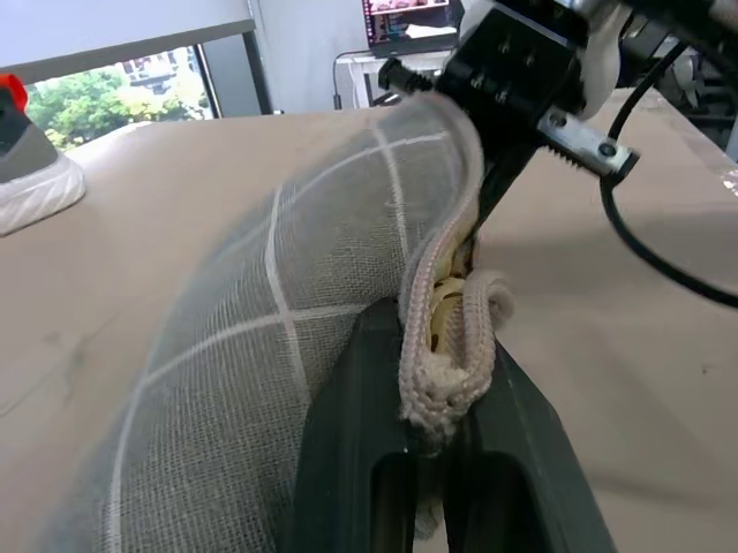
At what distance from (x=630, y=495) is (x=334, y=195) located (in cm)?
14.4

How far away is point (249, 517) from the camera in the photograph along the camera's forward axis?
7.0 centimetres

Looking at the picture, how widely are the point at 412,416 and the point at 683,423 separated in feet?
0.54

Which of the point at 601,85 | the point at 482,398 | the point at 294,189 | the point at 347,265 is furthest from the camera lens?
the point at 601,85

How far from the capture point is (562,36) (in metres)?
0.16

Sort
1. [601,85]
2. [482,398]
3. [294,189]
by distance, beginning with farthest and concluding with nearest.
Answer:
1. [601,85]
2. [294,189]
3. [482,398]

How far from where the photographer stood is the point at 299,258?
106 millimetres

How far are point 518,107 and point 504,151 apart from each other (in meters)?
0.02

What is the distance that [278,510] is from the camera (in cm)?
7.0

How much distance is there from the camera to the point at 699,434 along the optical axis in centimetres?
16.8

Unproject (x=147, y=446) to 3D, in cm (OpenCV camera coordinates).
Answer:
(-3.9, 2.9, 8.0)

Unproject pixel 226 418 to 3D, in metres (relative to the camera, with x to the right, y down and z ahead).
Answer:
(-0.024, 0.024, 0.079)

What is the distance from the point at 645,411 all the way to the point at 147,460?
0.18 metres

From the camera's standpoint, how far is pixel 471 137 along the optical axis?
0.13 metres

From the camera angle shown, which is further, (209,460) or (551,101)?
(551,101)

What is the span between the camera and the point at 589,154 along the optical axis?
0.15 metres

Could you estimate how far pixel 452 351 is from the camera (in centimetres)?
7.0

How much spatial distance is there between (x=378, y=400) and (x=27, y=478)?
205 millimetres

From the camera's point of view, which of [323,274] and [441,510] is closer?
[441,510]

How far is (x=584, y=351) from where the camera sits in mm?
207

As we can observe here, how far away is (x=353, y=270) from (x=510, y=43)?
0.12 m

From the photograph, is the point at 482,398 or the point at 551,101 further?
the point at 551,101

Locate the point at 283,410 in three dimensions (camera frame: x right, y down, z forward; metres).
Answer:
(-0.015, 0.023, 0.080)
